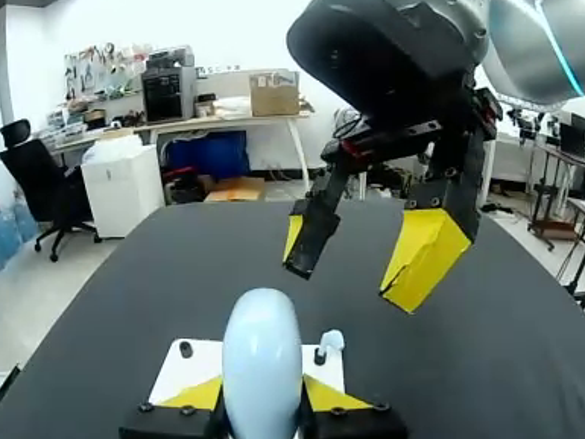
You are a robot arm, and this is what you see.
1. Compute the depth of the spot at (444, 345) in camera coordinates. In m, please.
0.276m.
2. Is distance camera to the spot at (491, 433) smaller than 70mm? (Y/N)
N.
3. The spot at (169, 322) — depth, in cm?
31.3cm.
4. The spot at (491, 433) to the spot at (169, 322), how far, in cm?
33.2cm.
